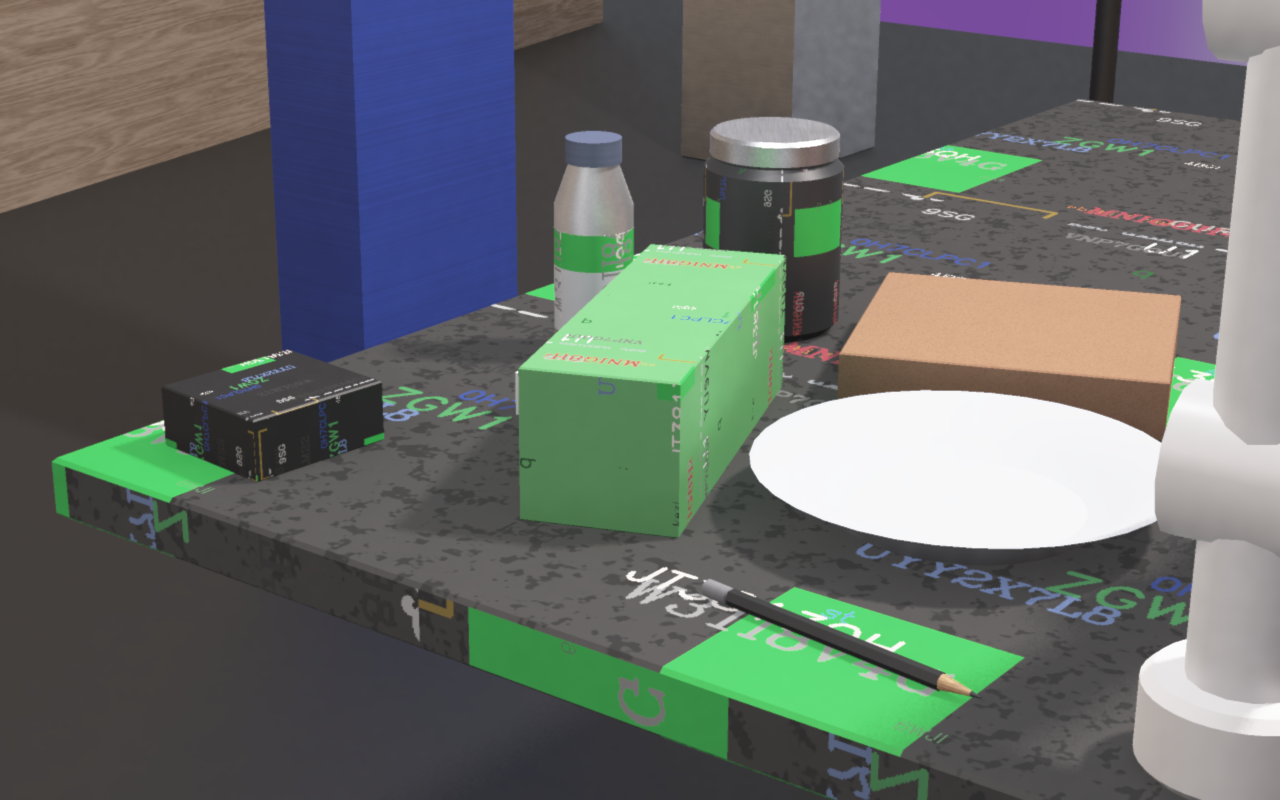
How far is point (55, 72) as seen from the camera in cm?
404.1

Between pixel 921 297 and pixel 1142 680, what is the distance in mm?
456

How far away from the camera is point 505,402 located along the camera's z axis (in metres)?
1.085

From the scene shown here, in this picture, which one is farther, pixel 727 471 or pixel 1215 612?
pixel 727 471

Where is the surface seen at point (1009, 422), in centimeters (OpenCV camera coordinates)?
(17.6, 1.1, 101.4)

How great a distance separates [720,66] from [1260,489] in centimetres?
370.3

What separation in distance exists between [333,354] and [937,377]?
5.017ft

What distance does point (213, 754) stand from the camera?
204.4cm

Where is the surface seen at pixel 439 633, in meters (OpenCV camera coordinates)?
(-0.082, 0.096, 0.875)

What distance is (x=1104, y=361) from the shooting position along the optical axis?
105.6 cm

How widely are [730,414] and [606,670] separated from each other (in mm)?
207

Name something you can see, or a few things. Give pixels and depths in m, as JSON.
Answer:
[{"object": "box", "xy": [651, 390], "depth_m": 0.902}, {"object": "pencil", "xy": [834, 638], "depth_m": 0.817}]

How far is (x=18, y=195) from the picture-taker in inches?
157.60

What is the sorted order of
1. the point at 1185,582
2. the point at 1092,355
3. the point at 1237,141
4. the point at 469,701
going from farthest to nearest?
the point at 469,701, the point at 1237,141, the point at 1092,355, the point at 1185,582

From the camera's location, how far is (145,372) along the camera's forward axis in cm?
310.9

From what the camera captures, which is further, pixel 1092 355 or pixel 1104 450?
pixel 1092 355

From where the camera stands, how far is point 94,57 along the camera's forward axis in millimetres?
4133

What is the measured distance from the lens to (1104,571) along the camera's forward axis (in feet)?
2.925
